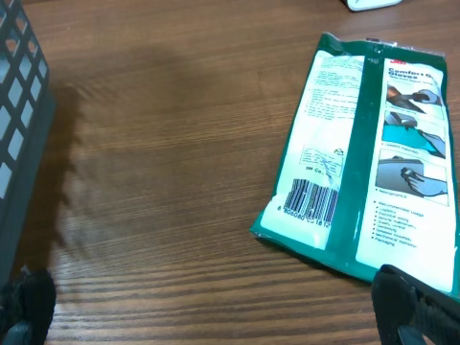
Find the distance between the teal-edged packet at [360, 212] and the camera.
About 228mm

The teal-edged packet at [360, 212]: how wide?
About 132mm

